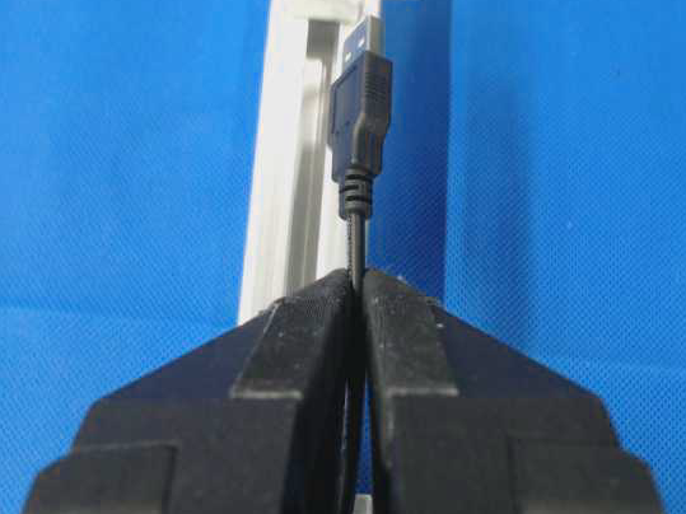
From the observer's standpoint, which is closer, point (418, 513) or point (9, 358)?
point (418, 513)

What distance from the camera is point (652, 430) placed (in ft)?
0.700

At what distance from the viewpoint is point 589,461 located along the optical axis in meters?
0.071

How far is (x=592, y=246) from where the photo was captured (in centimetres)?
22.9

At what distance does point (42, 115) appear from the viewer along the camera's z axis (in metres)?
0.237

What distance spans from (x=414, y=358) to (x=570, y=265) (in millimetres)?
142

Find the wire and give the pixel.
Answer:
(358, 237)

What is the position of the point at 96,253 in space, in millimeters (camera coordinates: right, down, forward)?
(-67, -1, 225)

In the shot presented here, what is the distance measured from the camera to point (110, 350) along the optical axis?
216 mm

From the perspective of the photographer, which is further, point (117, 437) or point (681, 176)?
point (681, 176)

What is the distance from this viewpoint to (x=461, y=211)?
9.12 inches

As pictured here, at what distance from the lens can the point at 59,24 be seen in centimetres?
24.7

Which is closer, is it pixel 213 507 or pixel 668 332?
pixel 213 507

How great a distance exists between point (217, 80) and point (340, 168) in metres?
0.091

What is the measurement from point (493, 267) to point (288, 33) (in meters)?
0.083

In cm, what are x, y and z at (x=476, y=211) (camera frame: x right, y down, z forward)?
(3.8, -1.3, 23.2)

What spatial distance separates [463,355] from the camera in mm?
98

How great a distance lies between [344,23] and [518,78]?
2.38 inches
